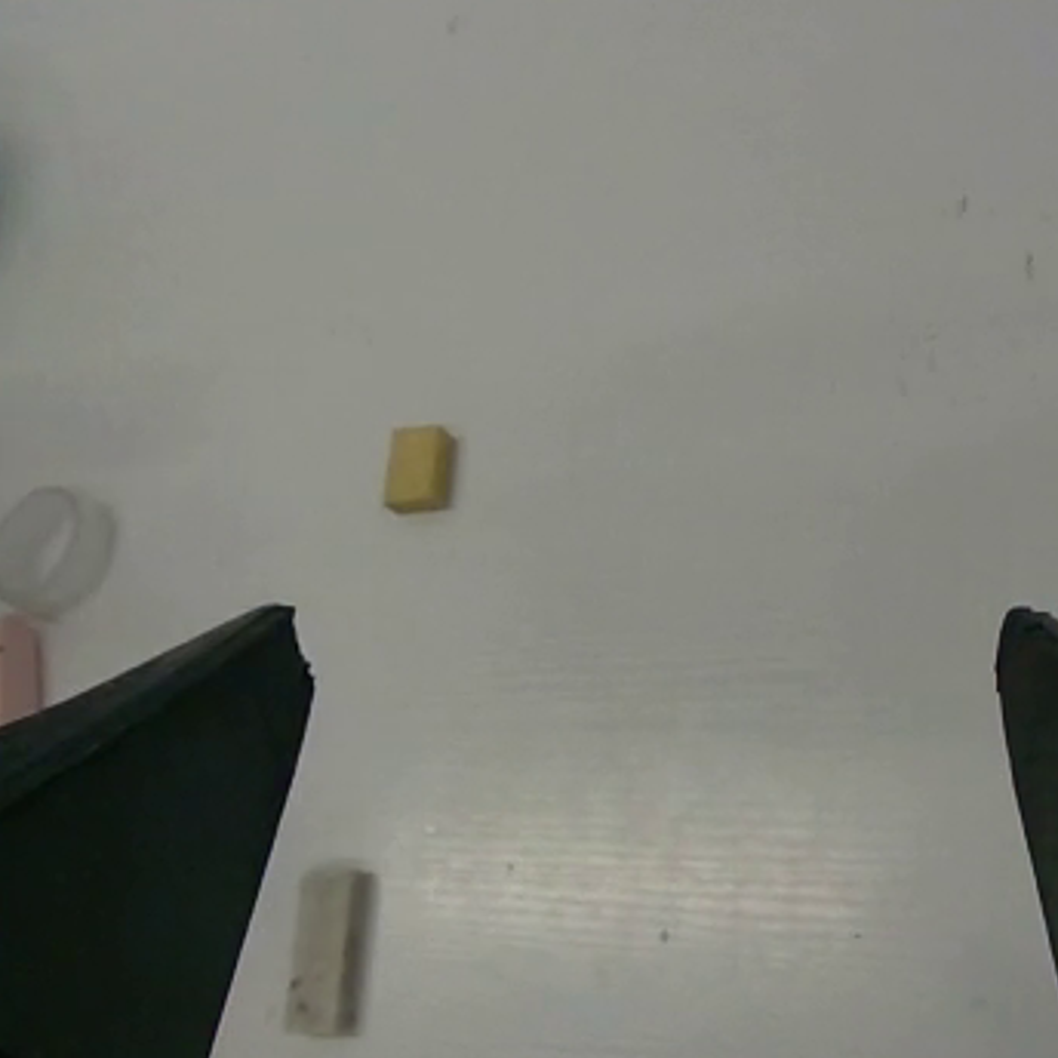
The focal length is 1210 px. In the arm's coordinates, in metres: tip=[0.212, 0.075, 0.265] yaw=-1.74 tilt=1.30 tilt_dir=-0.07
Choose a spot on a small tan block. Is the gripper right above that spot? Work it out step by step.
Small tan block: pixel (425, 450)
Spot straight below the gripper: (945, 869)
Error right in the image ≈ -0.187 m
Error up in the image ≈ 0.162 m
Image right, in the arm's axes = (cos(yaw), sin(yaw)) = (cos(-1.74), sin(-1.74)) = (-0.168, -0.986)
Image up, in the arm's axes = (-sin(yaw), cos(yaw)) = (0.986, -0.168)
Move = error right × image right + error up × image up = -0.187 × (-0.168, -0.986) + 0.162 × (0.986, -0.168) = (0.191, 0.157) m
Goal = tip + move = (0.212, 0.075) + (0.191, 0.157) = (0.403, 0.232) m
Distance to move = √(0.191² + 0.157²) = 0.247 m
Lined up (within 0.02 m)? 0.247 ≥ 0.02, so no
